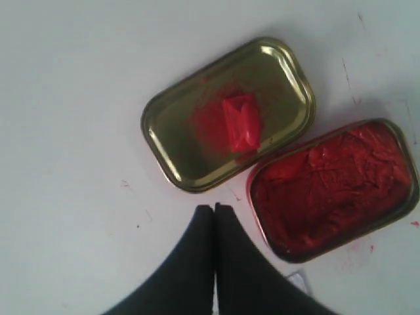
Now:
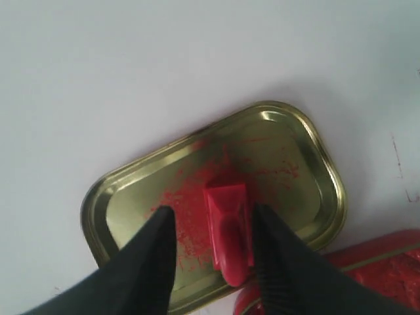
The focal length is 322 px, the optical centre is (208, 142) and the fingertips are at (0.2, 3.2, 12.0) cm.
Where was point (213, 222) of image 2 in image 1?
[232, 120]
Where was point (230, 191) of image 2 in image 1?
[242, 99]
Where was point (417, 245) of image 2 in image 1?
[358, 125]
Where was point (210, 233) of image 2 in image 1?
[230, 129]
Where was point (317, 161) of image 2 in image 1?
[296, 80]
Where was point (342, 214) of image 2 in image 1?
[313, 113]
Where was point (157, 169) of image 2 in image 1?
[189, 91]
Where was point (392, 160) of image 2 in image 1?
[343, 77]
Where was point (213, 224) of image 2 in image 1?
[232, 122]
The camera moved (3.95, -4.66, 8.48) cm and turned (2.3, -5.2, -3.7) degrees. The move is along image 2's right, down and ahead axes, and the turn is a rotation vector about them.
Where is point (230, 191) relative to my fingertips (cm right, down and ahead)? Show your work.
Match in image 1: (242, 99)
Lens distortion: small
Corrected for the turn = (242, 99) rotated by (-2.3, 5.2, 3.7) degrees = (274, 115)
Disparity in y = 115 − 191 = -76 px
Pixels from centre = 115 − 142 = -27 px
Depth = (focal length × move down − pixels from centre × move ahead) / disparity = (322 × (-4.66) − (-27) × 8.48) / (-76) = (-1500.52 − (-228.96)) / (-76) = -1271.56 / (-76) = 16.7 cm
Right of the camera = (x − centre x) × depth / focal length = (230 − 208) × 16.7 / 322 = 1.1 cm
Down from the camera = (y − centre y) × depth / focal length = (191 − 142) × 16.7 / 322 = 2.5 cm
From the fingertips = (right, down, depth) − fingertips = (1.1, 2.5, 16.7) − (0.2, 3.2, 12.0) = (0.9, -0.7, 4.7) cm
Between the fingers? no
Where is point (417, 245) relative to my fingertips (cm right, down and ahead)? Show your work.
Match in image 1: (358, 125)
Lens distortion: small
Corrected for the turn = (358, 125) rotated by (-2.3, 5.2, 3.7) degrees = (396, 149)
Disparity in y = 149 − 245 = -96 px
Pixels from centre = 149 − 142 = 7 px
Depth = (focal length × move down − pixels from centre × move ahead) / disparity = (322 × (-4.66) − 7 × 8.48) / (-96) = (-1500.52 − 59.36) / (-96) = -1559.88 / (-96) = 16.2 cm
Right of the camera ≈ 10.3 cm
Down from the camera ≈ 5.1 cm
From the fingertips = (right, down, depth) − fingertips = (10.3, 5.1, 16.2) − (0.2, 3.2, 12.0) = (10.1, 1.9, 4.2) cm
Between the fingers? no
